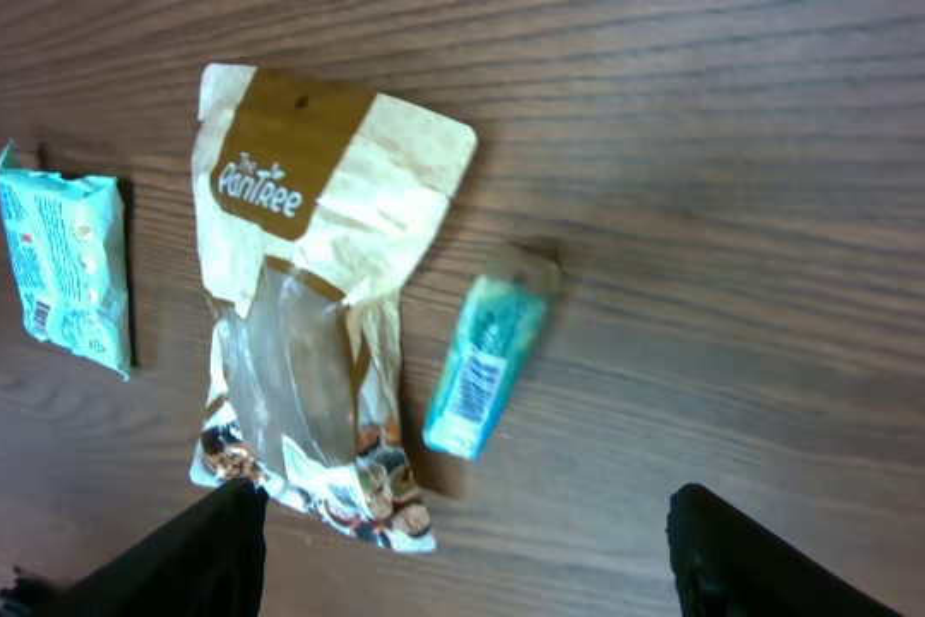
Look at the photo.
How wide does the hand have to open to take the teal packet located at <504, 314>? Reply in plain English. The span of the teal packet located at <504, 314> from edge to edge is 2.8 centimetres.
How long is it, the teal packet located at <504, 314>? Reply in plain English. In real life, the teal packet located at <504, 314> is about 8.6 centimetres long.
